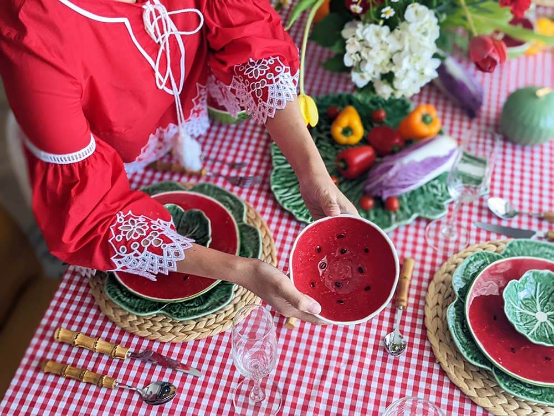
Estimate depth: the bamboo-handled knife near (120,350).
1334 millimetres
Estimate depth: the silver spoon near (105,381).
1311 millimetres
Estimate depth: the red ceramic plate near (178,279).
1371 millimetres
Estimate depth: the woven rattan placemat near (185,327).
1350 millimetres
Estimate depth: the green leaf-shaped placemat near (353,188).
1527 millimetres
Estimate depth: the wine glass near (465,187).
1470 millimetres
